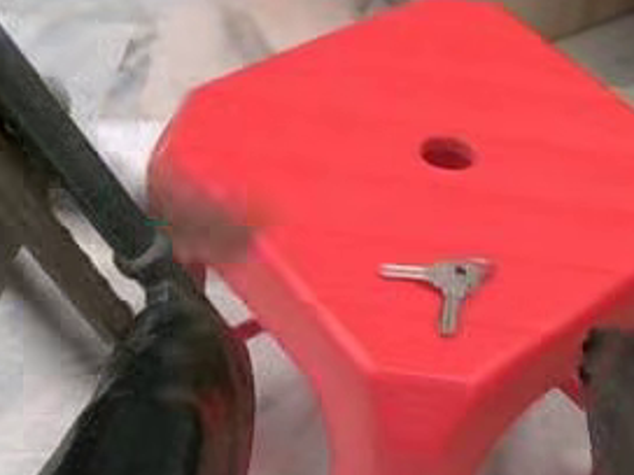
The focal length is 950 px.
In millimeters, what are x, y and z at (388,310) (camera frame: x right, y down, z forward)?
(36, 36, 465)

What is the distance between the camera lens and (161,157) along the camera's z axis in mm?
554

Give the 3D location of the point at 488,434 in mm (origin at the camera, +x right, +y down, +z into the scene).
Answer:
(89, 102, 475)

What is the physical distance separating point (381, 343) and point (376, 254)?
5.7cm

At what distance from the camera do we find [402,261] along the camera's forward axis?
19.12 inches

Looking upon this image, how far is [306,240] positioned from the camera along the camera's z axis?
49.4 centimetres

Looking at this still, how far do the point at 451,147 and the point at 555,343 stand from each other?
14.3cm

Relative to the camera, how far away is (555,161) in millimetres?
539

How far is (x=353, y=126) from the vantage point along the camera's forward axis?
0.555m

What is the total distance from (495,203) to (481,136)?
54mm

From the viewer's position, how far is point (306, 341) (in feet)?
1.558

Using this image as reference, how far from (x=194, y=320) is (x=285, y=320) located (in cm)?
39.8

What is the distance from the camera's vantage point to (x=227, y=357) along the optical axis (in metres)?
0.087

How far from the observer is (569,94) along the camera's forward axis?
57.8 centimetres

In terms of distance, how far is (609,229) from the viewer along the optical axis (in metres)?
0.504

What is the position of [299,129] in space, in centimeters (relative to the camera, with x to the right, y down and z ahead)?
(-0.9, -6.2, 55.2)
